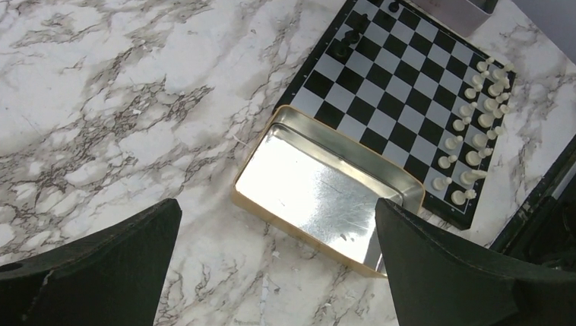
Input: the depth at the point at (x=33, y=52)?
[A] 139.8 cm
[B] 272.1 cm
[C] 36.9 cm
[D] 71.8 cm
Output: [C] 36.9 cm
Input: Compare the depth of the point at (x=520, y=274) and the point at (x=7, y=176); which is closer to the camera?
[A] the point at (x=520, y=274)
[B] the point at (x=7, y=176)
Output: [A] the point at (x=520, y=274)
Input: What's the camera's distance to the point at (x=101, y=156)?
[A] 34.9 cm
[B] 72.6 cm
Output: [A] 34.9 cm
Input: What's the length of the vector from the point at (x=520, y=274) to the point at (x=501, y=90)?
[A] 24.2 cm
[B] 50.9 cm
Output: [B] 50.9 cm
